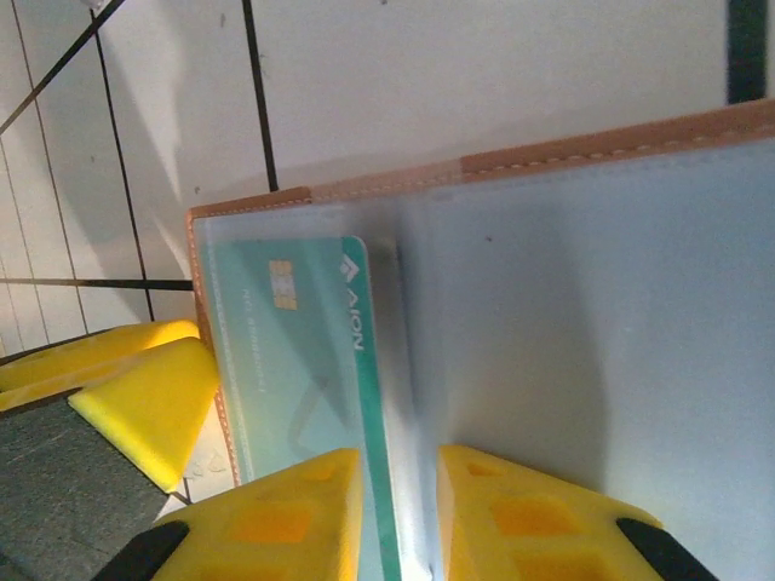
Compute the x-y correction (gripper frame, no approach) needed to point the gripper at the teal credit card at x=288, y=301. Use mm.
left: 24, then up: 24

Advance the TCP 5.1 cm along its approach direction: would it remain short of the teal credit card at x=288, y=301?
no

